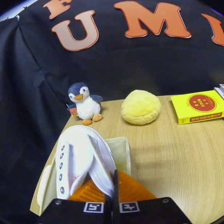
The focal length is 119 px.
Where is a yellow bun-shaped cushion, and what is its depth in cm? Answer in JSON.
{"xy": [140, 107], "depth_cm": 43.4}
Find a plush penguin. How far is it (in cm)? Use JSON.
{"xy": [85, 104], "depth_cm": 53.0}
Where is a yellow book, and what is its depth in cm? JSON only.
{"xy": [199, 106], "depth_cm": 40.5}
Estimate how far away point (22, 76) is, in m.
0.615
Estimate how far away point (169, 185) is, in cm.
28.0
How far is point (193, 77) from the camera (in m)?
0.510
